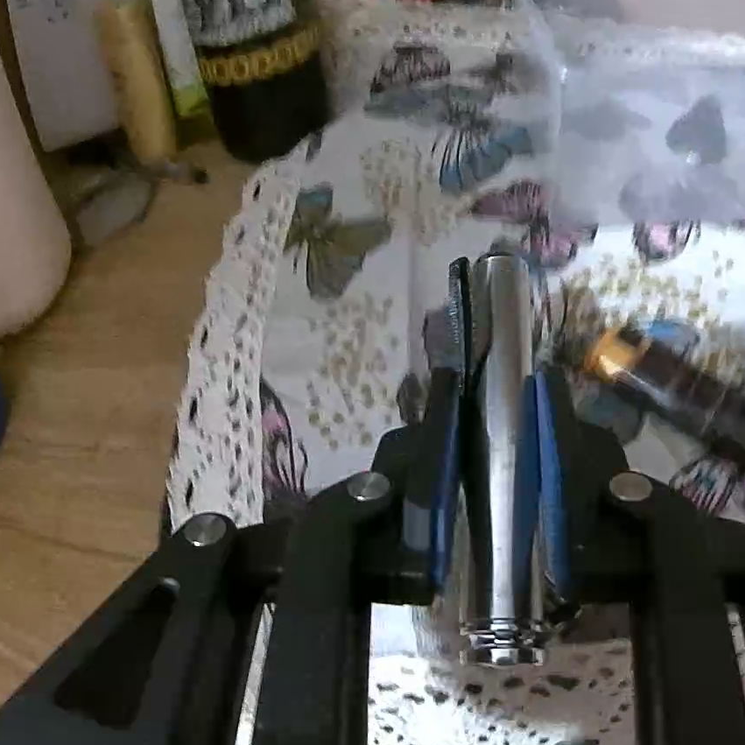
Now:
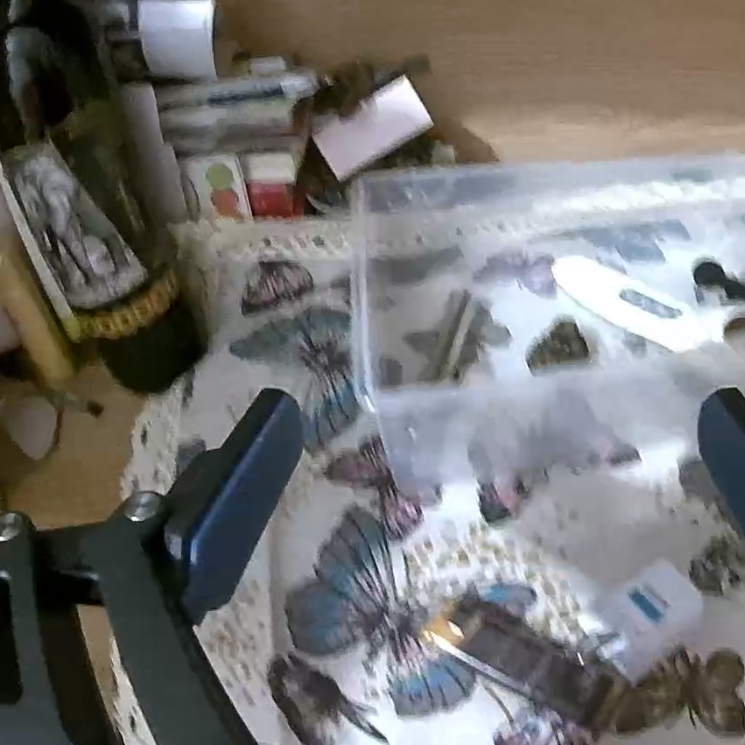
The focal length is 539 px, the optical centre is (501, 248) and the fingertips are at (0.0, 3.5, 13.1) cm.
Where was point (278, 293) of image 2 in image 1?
[413, 75]
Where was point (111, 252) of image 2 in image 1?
out of view
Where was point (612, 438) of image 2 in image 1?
out of view
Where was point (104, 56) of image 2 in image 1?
out of view
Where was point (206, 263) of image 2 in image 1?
[340, 42]
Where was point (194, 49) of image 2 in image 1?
out of view
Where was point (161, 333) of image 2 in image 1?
[291, 94]
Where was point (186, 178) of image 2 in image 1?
out of view
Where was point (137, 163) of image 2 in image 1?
out of view
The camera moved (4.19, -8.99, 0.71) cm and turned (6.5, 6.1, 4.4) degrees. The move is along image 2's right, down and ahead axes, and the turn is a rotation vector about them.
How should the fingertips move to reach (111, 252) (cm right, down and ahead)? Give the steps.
Match in image 1: out of view, so can't triangulate
Estimated depth ≈ 20.2 cm
Right of the camera ≈ -18.1 cm
Down from the camera ≈ 0.2 cm
From the fingertips = (right, down, depth) − fingertips = (-18.1, 0.2, 20.2) − (0.0, 3.5, 13.1) = (-18.1, -3.3, 7.1) cm
Between the fingers? no
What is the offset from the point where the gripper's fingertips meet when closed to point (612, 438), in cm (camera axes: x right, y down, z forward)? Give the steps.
Match in image 1: out of view, so can't triangulate
Estimated depth ≈ 22.4 cm
Right of the camera ≈ 4.9 cm
Down from the camera ≈ 8.4 cm
From the fingertips = (right, down, depth) − fingertips = (4.9, 8.4, 22.4) − (0.0, 3.5, 13.1) = (4.9, 4.9, 9.3) cm
Between the fingers? no
